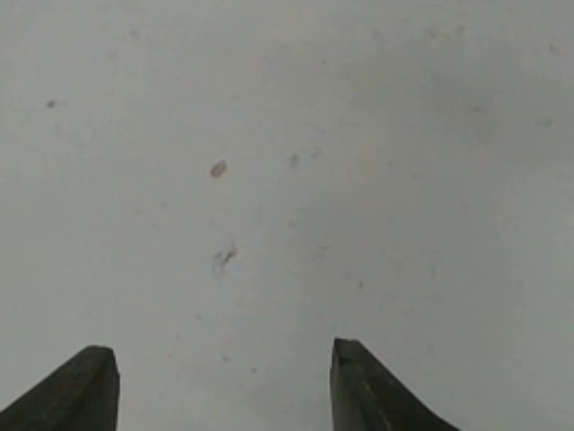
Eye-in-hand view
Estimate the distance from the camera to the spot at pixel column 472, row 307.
about 220 millimetres

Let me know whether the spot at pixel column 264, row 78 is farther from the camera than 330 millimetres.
no

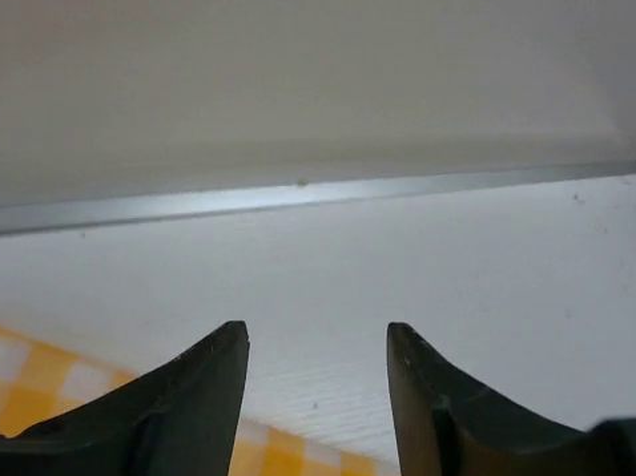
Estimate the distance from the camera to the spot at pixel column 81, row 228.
about 387 millimetres

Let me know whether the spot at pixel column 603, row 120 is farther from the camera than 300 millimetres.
yes

